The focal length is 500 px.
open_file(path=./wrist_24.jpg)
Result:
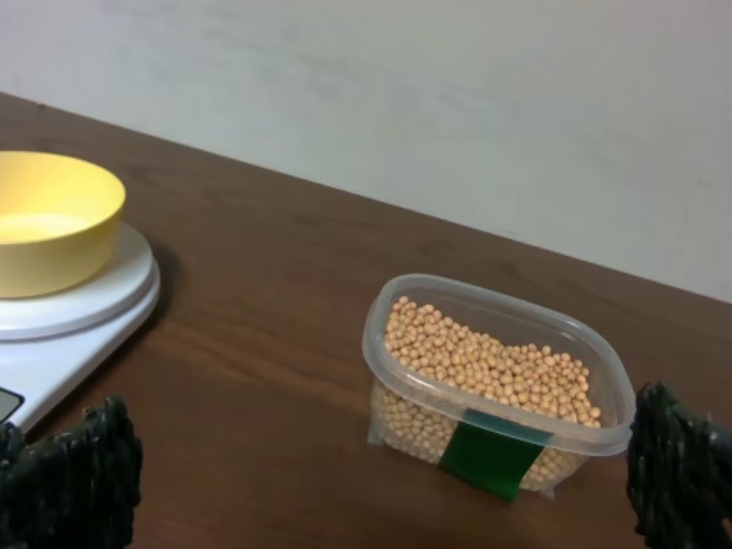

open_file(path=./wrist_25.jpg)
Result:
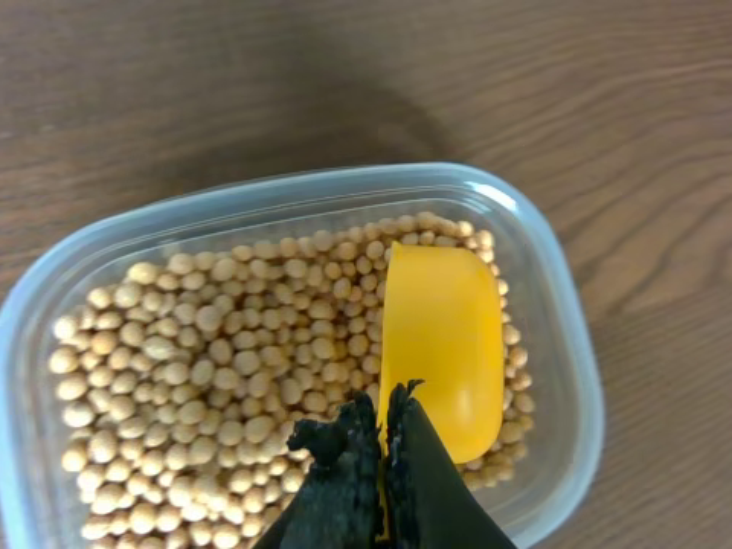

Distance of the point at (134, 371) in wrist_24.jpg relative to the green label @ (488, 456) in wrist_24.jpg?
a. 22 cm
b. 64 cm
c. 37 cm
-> a.
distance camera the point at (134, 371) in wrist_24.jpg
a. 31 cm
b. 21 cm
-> a.
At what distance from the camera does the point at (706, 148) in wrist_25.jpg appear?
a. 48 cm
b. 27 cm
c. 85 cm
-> b.
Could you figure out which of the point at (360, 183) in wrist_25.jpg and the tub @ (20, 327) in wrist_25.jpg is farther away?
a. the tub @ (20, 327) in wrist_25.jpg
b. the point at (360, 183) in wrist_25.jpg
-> b.
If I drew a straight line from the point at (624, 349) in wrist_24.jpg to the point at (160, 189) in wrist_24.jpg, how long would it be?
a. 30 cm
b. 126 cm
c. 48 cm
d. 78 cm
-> c.
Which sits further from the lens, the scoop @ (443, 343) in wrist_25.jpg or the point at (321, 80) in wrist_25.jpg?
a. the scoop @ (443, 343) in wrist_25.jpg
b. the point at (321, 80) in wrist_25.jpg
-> b.
